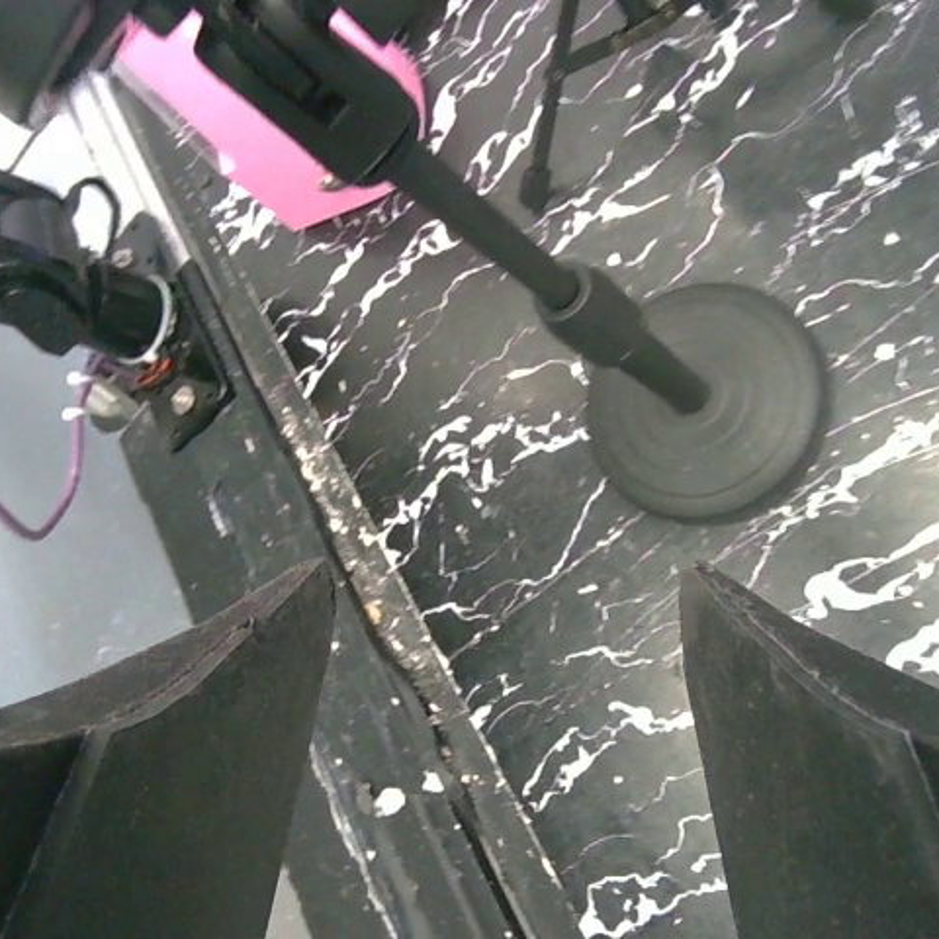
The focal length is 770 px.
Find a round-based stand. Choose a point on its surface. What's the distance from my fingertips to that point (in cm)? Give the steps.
Where the fingertips would meet: at (503, 579), depth ≈ 14.9 cm
Round-based stand: at (713, 464), depth ≈ 33.6 cm
Forward = object depth - fingertip depth = 33.6 - 14.9 = 18.7 cm
Right of the fingertips ≈ 9.0 cm
Down from the fingertips ≈ -2.5 cm
Straight-line distance = √(forward² + right² + down²) = √(18.7² + 9.0² + (-2.5)²) = 20.9 cm
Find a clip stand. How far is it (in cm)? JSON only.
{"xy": [709, 400], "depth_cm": 33.6}
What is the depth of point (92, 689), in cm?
8.5
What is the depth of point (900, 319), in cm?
31.5
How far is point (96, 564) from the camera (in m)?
0.567
